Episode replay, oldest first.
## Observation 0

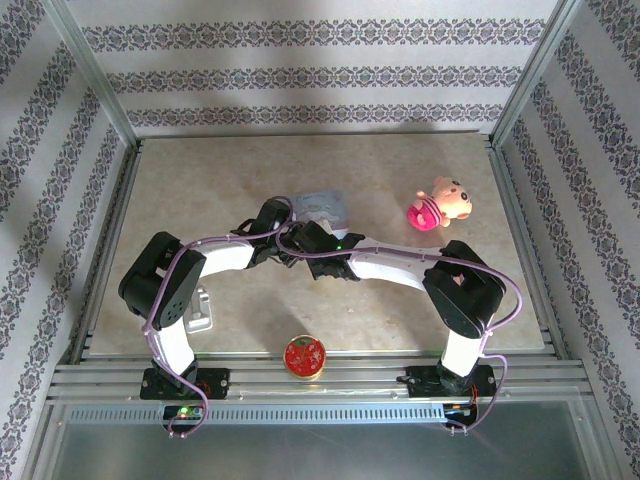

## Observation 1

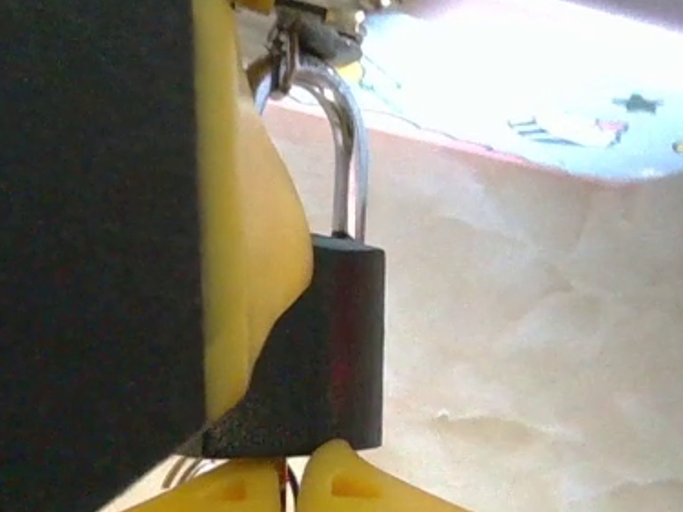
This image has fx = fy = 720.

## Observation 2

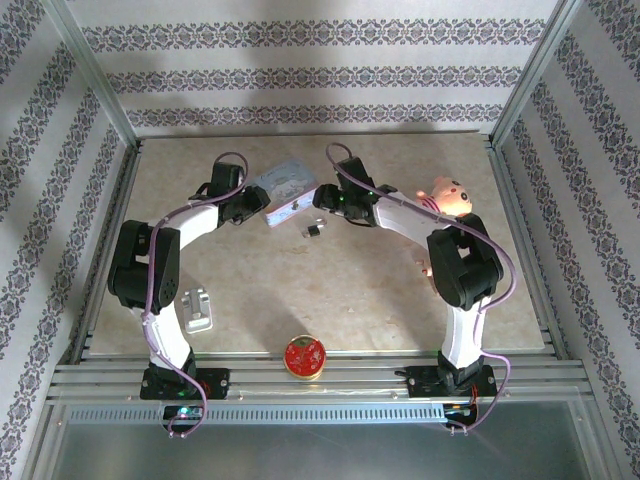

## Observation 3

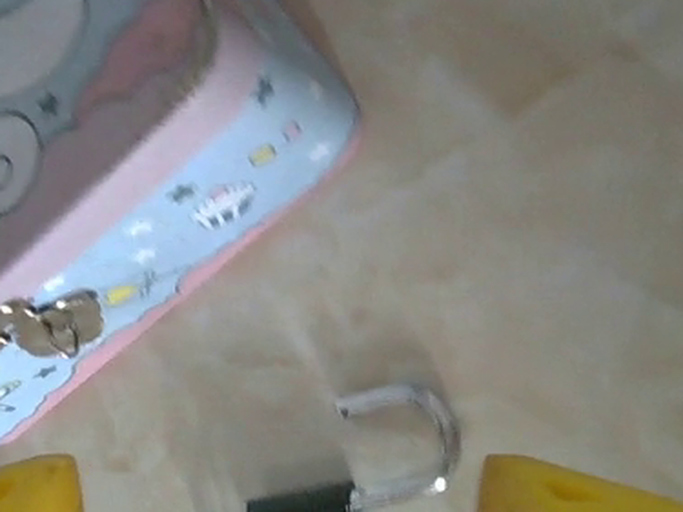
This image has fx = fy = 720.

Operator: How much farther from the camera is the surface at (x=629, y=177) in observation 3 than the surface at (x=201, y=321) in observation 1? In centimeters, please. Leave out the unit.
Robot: 11.0
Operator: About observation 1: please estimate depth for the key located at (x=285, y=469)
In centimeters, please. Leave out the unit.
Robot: 8.7
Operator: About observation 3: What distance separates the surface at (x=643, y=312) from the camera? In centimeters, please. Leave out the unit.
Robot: 16.1
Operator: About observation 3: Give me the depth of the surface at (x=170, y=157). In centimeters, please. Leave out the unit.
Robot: 13.4
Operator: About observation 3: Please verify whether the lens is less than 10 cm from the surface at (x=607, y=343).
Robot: No.
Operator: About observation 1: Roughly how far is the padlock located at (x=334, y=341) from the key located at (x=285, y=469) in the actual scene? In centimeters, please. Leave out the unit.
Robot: 1.6
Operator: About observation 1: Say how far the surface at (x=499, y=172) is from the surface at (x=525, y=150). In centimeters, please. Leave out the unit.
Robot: 1.0
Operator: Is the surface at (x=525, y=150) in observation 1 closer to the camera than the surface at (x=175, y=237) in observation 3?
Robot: Yes.
